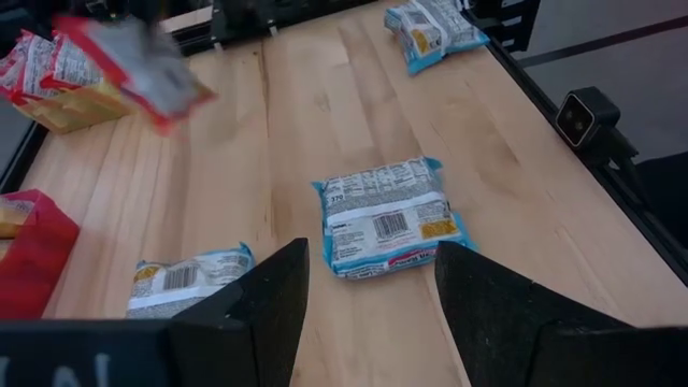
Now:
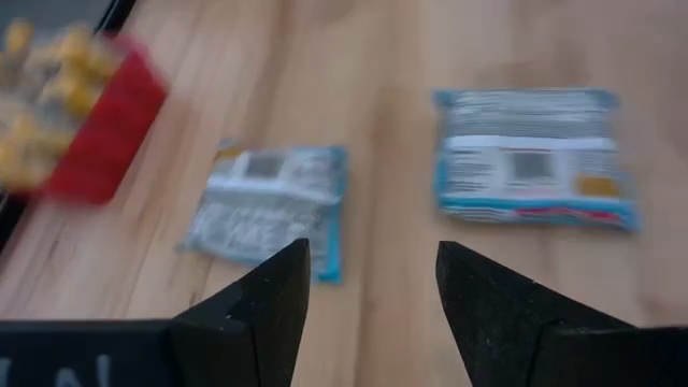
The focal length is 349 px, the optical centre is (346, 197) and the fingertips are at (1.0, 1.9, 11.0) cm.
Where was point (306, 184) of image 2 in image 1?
[221, 282]
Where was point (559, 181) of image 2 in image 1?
[412, 231]
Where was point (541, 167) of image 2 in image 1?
[397, 223]
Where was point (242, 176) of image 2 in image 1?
[161, 291]
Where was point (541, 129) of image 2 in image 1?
[391, 196]
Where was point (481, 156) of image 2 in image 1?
[354, 226]
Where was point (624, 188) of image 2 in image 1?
[456, 225]
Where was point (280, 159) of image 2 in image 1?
[194, 266]
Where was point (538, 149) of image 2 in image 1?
[392, 211]
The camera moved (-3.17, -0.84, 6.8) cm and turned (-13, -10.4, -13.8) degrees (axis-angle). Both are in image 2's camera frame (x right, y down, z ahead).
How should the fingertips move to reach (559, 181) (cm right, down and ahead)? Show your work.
In image 1: (412, 231)
Lens distortion: small
Without the rotation = (412, 231) rotated by (13, 10.4, 13.8) degrees = (479, 175)
Shift in x = 479 − 559 = -80 px
Pixels from centre = 479 − 346 = 133 px
Depth = (focal length × move right − pixels from centre × move ahead) ÷ shift = (349 × (-3.17) − 133 × 6.8) ÷ (-80) = (-1106.33 − 904.4) ÷ (-80) = -2010.73 ÷ (-80) = 25.1 cm
Right of the camera ≈ 15.5 cm
Down from the camera ≈ -1.2 cm
From the fingertips = (right, down, depth) − fingertips = (15.5, -1.2, 25.1) − (1.0, 1.9, 11.0) = (14.5, -3.1, 14.1) cm
Between the fingers? no
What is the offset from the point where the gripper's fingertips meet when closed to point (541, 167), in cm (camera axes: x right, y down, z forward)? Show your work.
In image 1: (397, 223)
Lens distortion: small
Without the rotation = (397, 223) rotated by (13, 10.4, 13.8) degrees = (466, 163)
Shift in x = 466 − 541 = -75 px
Pixels from centre = 466 − 346 = 120 px
Depth = (focal length × move right − pixels from centre × move ahead) ÷ shift = (349 × (-3.17) − 120 × 6.8) ÷ (-75) = (-1106.33 − 816) ÷ (-75) = -1922.33 ÷ (-75) = 25.6 cm
Right of the camera = (x − centre x) × depth ÷ focal length = (541 − 346) × 25.6 ÷ 349 = 14.3 cm
Down from the camera = (y − centre y) × depth ÷ focal length = (167 − 197) × 25.6 ÷ 349 = -2.2 cm
From the fingertips = (right, down, depth) − fingertips = (14.3, -2.2, 25.6) − (1.0, 1.9, 11.0) = (13.3, -4.1, 14.6) cm
Between the fingers? no
